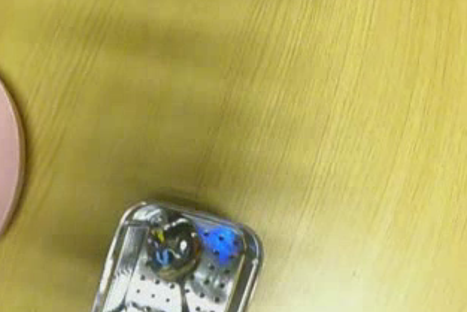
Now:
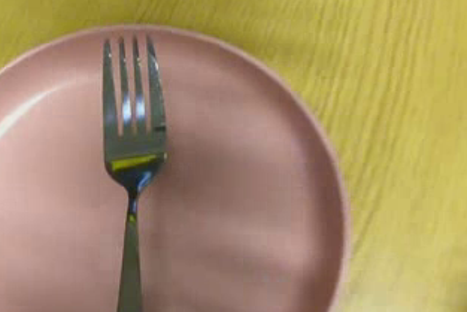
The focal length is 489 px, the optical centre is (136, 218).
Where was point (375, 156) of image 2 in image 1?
[63, 106]
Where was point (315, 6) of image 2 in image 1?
[45, 7]
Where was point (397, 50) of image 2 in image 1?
[94, 30]
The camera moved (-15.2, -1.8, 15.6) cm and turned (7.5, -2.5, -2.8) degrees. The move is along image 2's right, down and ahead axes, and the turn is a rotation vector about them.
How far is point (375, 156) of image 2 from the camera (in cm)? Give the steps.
In image 1: (63, 106)
Lens distortion: too large to triangulate
Estimated depth ~ 21.7 cm
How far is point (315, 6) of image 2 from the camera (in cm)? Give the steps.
In image 1: (45, 7)
Lens distortion: too large to triangulate
Estimated depth ~ 23.9 cm
